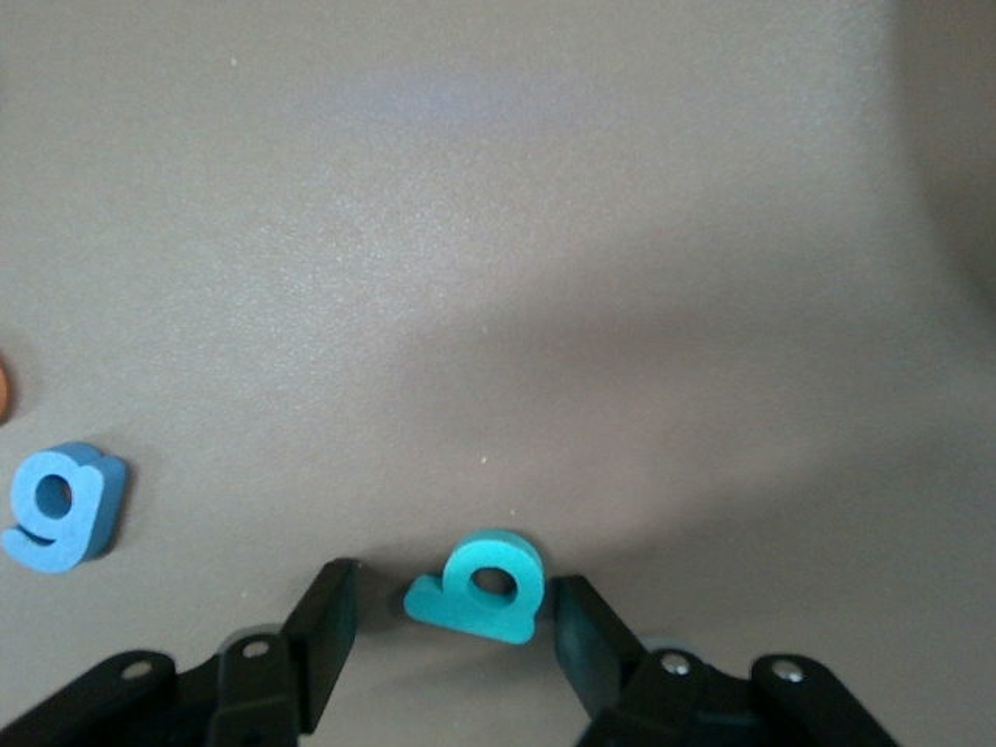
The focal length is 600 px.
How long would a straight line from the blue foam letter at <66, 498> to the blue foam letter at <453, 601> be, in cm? 10.7
